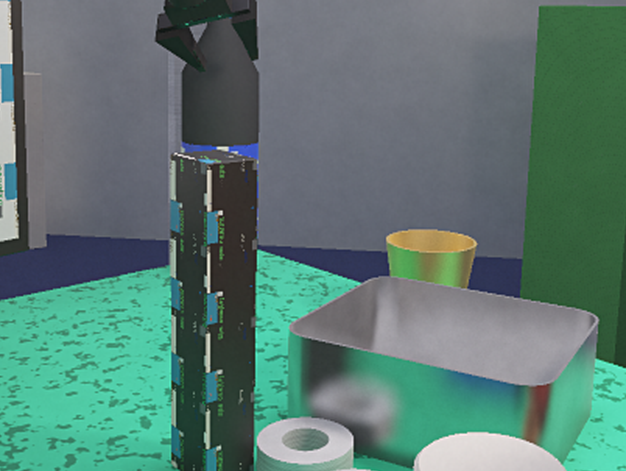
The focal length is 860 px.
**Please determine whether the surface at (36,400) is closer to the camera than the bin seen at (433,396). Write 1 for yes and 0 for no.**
0

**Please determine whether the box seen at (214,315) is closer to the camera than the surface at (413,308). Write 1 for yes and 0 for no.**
1

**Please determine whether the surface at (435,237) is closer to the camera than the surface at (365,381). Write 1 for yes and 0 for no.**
0

